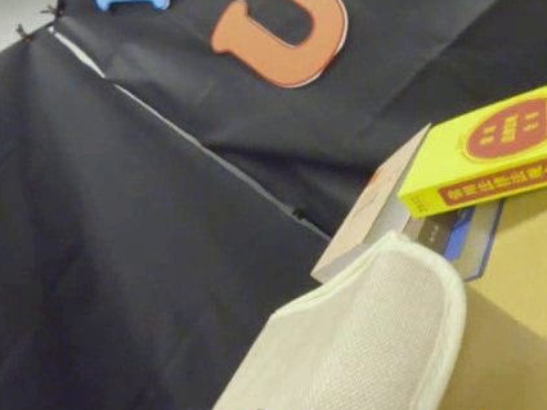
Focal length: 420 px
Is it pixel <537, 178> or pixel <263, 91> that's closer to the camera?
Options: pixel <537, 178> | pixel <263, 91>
pixel <537, 178>

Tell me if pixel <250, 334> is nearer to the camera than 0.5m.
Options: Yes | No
No

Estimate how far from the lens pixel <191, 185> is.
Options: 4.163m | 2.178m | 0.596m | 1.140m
1.140m

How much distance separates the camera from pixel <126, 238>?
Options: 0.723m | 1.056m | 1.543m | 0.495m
1.056m

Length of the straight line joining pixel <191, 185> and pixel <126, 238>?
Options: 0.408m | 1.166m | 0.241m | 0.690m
0.241m

